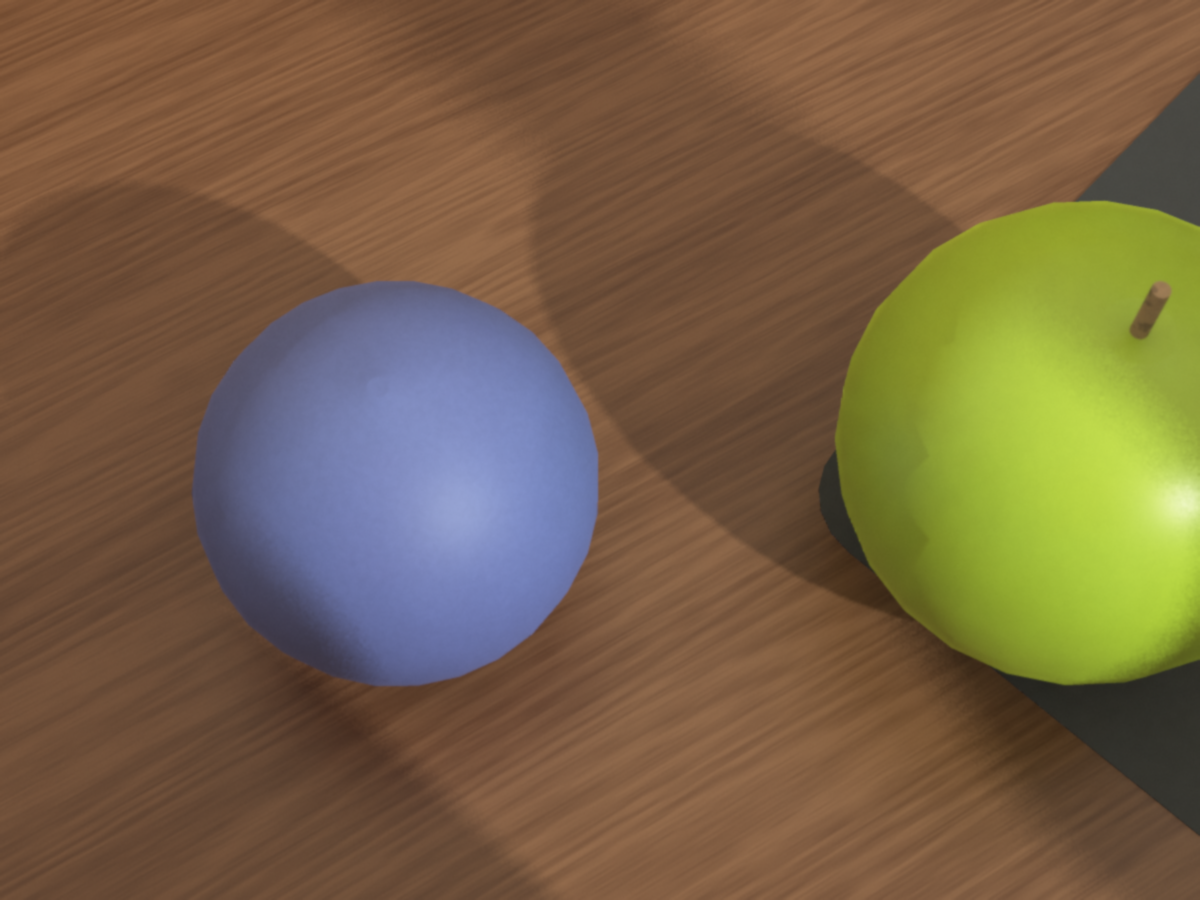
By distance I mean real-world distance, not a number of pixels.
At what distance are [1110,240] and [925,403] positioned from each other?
0.03 m

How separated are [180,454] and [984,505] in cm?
13.4

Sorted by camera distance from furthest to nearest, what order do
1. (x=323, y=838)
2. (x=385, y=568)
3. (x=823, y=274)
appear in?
(x=823, y=274)
(x=323, y=838)
(x=385, y=568)

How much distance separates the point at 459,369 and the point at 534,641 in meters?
0.06

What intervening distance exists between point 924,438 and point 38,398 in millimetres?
149

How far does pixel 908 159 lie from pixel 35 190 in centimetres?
15.5

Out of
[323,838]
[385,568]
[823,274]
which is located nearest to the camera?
[385,568]

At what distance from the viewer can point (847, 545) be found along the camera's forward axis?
291mm

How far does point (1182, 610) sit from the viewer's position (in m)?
0.24

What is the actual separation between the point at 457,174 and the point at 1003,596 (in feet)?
0.43

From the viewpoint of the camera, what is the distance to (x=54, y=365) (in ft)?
1.00

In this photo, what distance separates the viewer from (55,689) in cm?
28.0

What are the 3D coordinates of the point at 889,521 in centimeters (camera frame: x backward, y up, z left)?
(-25.0, -1.0, -4.0)

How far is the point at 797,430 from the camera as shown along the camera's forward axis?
0.988 feet

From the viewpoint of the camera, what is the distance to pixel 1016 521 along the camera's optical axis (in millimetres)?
235

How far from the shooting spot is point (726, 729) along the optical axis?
27.8 cm

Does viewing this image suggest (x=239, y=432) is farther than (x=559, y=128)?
No

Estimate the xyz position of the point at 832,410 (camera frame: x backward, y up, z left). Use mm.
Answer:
(-303, 7, -39)

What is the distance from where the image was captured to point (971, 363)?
23.9 cm

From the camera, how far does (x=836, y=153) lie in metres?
0.33

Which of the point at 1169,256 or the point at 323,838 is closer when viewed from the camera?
the point at 1169,256

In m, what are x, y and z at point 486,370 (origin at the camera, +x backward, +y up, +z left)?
(-0.243, 0.011, 0.015)
